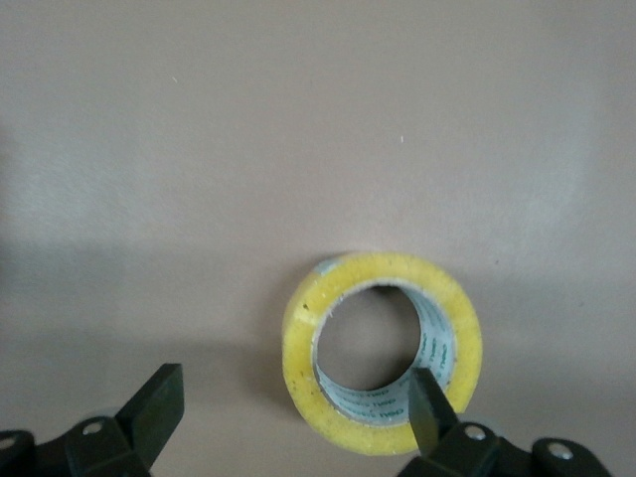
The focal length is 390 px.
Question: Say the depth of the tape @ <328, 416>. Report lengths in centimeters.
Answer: 20.3 cm.

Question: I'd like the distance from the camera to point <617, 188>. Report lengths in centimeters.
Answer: 27.4 cm.

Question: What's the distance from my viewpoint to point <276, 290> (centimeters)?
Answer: 24.6 cm.

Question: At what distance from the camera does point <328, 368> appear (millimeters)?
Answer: 249 mm.

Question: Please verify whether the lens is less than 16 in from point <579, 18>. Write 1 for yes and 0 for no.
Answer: 1

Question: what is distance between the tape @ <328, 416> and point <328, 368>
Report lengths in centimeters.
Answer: 4.7 cm.

